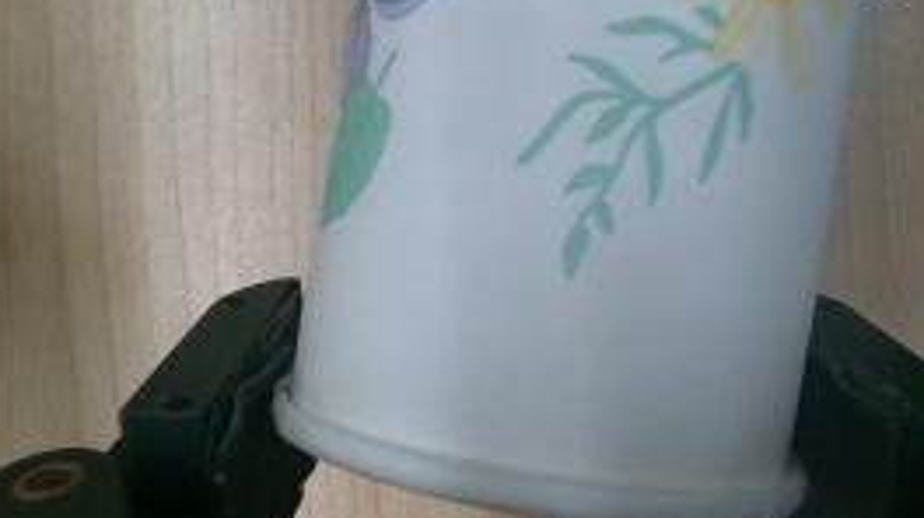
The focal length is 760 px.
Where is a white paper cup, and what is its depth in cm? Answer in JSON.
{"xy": [565, 271], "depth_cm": 6.0}
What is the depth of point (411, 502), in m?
0.190
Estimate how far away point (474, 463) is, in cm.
6.0
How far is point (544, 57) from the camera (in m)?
0.060
